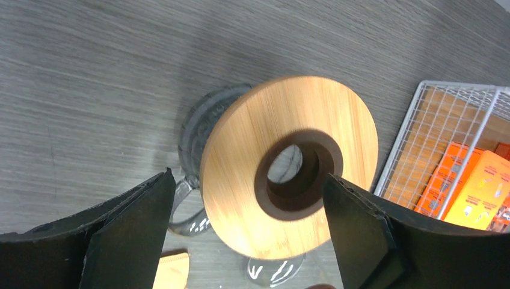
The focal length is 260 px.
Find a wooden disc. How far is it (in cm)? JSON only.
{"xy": [305, 111], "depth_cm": 14.4}
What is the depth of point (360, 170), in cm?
17.2
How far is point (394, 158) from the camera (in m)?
0.325
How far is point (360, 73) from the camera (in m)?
0.278
